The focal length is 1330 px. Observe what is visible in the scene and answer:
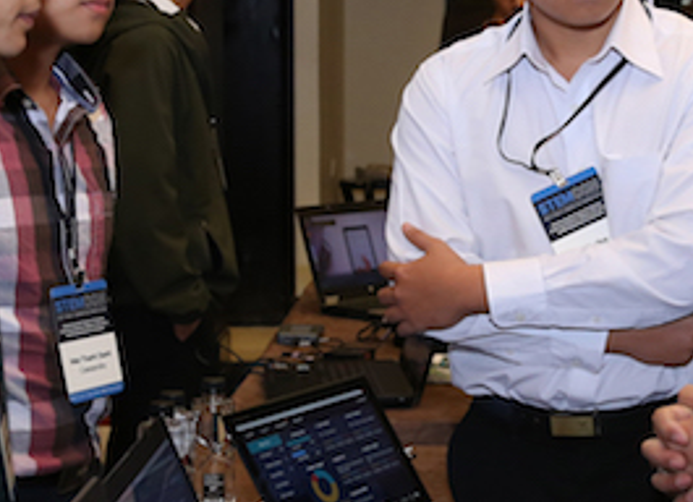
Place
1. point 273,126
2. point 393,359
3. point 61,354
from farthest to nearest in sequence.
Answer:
point 273,126, point 393,359, point 61,354

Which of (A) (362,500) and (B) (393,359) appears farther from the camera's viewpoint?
(B) (393,359)

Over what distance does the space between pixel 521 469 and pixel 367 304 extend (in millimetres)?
1778

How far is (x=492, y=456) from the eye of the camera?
2.22 meters

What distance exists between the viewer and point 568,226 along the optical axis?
2.20 metres

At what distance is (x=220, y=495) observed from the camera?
7.67 feet

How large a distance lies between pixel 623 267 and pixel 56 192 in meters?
0.94

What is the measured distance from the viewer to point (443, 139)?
7.59 ft

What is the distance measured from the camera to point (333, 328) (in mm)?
3737

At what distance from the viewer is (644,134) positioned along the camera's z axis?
7.27ft

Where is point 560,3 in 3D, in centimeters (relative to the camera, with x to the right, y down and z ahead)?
(36, -42, 222)

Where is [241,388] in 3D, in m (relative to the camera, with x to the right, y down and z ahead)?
(-0.24, 0.31, 3.05)

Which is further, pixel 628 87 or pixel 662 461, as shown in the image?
pixel 628 87

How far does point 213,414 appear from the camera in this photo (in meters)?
2.44

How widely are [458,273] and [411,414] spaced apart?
79 centimetres

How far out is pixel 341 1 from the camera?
977cm

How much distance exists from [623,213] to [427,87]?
409 mm

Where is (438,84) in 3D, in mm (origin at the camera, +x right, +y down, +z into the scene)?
(162, -293, 2336)

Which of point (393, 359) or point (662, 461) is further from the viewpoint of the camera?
point (393, 359)

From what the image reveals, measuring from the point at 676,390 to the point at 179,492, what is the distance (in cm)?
92

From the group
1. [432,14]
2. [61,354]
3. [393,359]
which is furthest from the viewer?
[432,14]

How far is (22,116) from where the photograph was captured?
2255 mm

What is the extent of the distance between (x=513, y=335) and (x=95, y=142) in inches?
35.5
